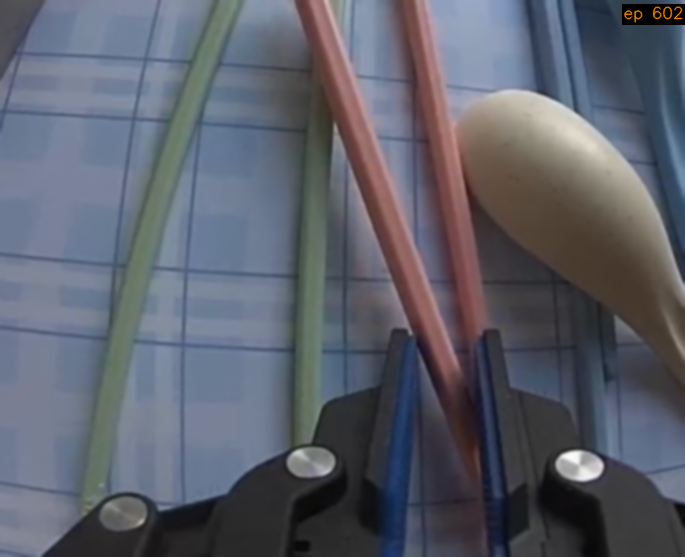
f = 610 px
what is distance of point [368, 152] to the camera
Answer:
5.2 inches
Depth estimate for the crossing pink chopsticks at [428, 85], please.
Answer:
5.7 inches
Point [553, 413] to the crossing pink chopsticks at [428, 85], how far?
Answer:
3.4 inches
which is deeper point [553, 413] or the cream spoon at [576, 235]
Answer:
the cream spoon at [576, 235]
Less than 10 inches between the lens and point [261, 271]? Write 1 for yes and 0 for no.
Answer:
1
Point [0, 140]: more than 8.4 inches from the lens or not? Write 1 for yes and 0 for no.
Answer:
0
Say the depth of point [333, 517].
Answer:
3.1 inches
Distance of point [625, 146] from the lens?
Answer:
6.1 inches
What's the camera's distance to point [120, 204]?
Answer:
5.2 inches
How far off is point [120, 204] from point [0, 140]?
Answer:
1.4 inches
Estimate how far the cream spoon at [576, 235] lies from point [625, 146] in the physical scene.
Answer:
1.7 inches
